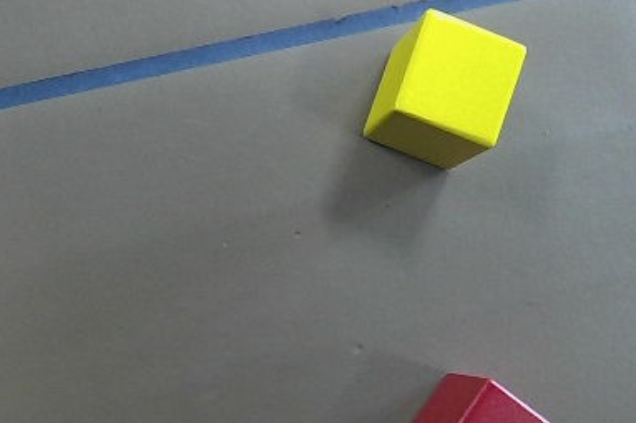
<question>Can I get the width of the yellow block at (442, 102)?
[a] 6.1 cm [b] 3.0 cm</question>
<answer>[a] 6.1 cm</answer>
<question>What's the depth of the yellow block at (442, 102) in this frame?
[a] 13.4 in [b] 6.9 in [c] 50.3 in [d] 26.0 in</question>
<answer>[a] 13.4 in</answer>
